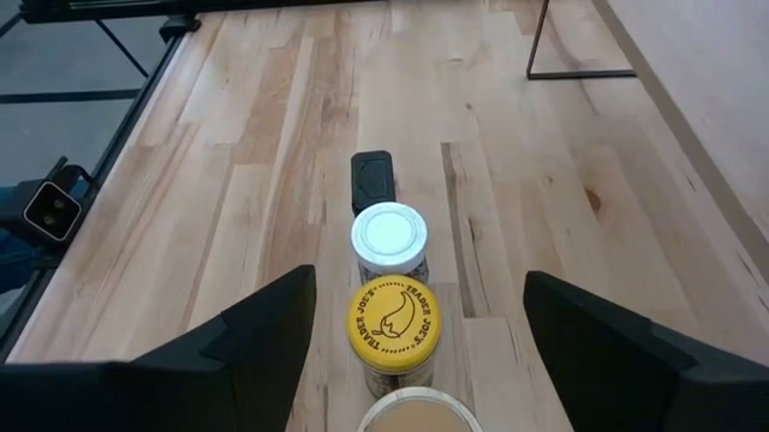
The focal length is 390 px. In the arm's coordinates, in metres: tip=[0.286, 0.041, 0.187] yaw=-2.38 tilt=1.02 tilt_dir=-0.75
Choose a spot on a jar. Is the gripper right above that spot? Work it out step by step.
Jar: at (417, 408)
Spot straight below the gripper: (425, 421)
Error right in the picture ≈ -0.005 m
Error up in the picture ≈ -0.015 m (measured parallel to the ground, though from here the point appears above the landing spot)
Picture right, in the arm's axes = (cos(yaw), sin(yaw)) = (cos(-2.38), sin(-2.38)) = (-0.724, -0.690)
Picture up, in the arm's axes = (-sin(yaw), cos(yaw)) = (0.690, -0.724)
Move = error right · picture right + error up · picture up = -0.005 · (-0.724, -0.690) + (-0.015) · (0.690, -0.724) = (-0.007, 0.014) m
Goal = tip + move = (0.286, 0.041) + (-0.007, 0.014) = (0.279, 0.055) m
Distance to move = √((-0.007)² + 0.014²) = 0.016 m
Lined up (within 0.02 m)? 0.016 < 0.02, so yes
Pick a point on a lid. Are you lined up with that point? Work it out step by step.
Lid: at (393, 316)
Spot straight below the gripper: (425, 421)
Error right in the picture ≈ -0.014 m
Error up in the picture ≈ 0.027 m
Picture right, in the arm's axes = (cos(yaw), sin(yaw)) = (cos(-2.38), sin(-2.38)) = (-0.724, -0.690)
Picture up, in the arm's axes = (-sin(yaw), cos(yaw)) = (0.690, -0.724)
Move = error right · picture right + error up · picture up = -0.014 · (-0.724, -0.690) + 0.027 · (0.690, -0.724) = (0.029, -0.010) m
Goal = tip + move = (0.286, 0.041) + (0.029, -0.010) = (0.315, 0.031) m
Distance to move = √(0.029² + (-0.010)²) = 0.031 m
Lined up (within 0.02 m)? 0.031 ≥ 0.02, so no
